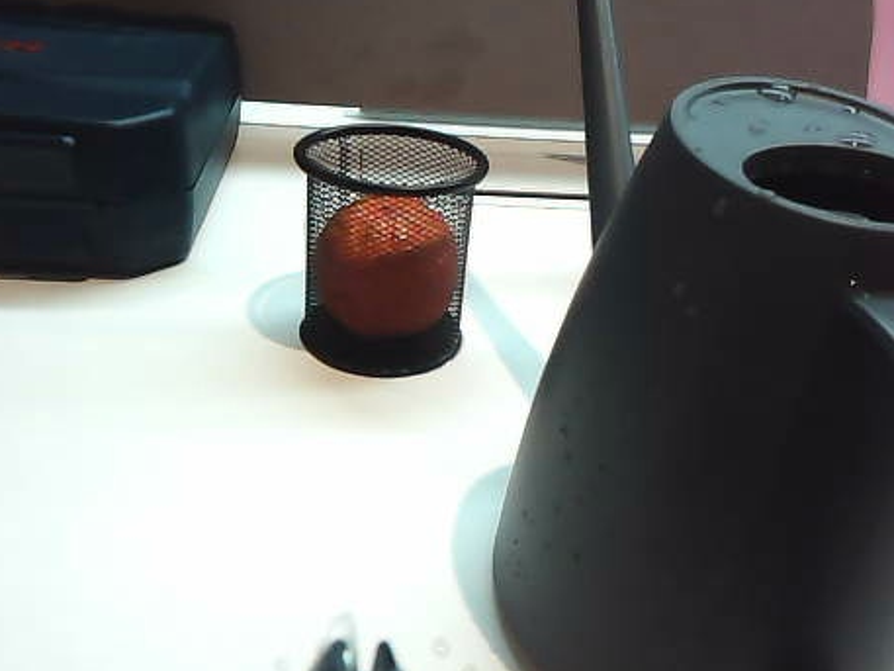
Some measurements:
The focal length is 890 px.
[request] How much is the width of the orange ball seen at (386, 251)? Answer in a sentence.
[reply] I'd estimate 2.6 inches.
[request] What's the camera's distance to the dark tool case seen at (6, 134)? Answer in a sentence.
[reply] It's roughly 17.3 inches from the lens.
